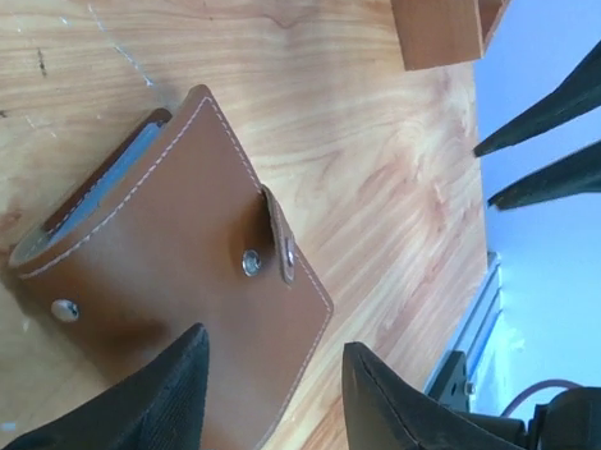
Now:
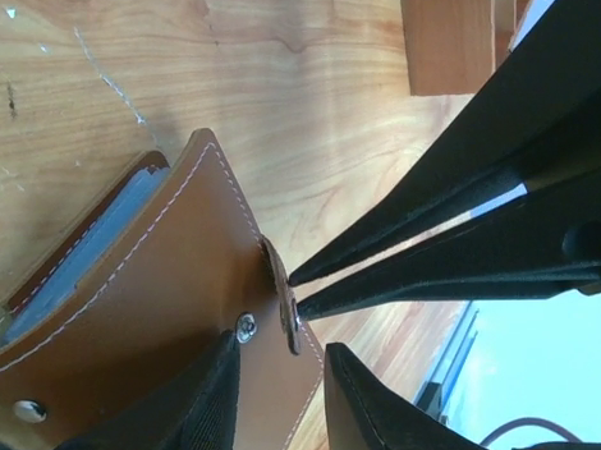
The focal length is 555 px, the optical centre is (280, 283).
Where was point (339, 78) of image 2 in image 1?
[331, 52]
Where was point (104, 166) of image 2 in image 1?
[120, 120]
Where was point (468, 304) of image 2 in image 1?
[490, 278]
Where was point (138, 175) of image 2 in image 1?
[148, 128]
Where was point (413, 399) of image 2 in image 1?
[436, 369]
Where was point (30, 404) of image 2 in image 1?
[66, 303]
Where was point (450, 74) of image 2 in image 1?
[442, 46]
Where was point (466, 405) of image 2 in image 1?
[494, 378]
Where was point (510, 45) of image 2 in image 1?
[499, 15]
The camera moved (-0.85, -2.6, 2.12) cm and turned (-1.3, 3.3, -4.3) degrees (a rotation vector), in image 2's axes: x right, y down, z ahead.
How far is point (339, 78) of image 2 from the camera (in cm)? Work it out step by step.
Same point in image 1: (331, 52)
Lens distortion: small
Corrected for the turn = (331, 52) rotated by (1.3, -3.3, 4.3) degrees = (317, 41)
Shift in y = 41 − 78 = -37 px
Pixels from centre = 41 − 283 = -242 px
Depth = (focal length × move down − pixels from centre × move ahead) / shift = (555 × (-2.6) − (-242) × 2.12) / (-37) = (-1443 − (-513.04)) / (-37) = -929.96 / (-37) = 25.1 cm
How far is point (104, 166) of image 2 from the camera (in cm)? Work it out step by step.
Same point in image 1: (120, 120)
Lens distortion: small
Corrected for the turn = (120, 120) rotated by (1.3, -3.3, 4.3) degrees = (97, 90)
Shift in y = 90 − 166 = -76 px
Pixels from centre = 90 − 283 = -193 px
Depth = (focal length × move down − pixels from centre × move ahead) / shift = (555 × (-2.6) − (-193) × 2.12) / (-76) = (-1443 − (-409.16)) / (-76) = -1033.84 / (-76) = 13.6 cm
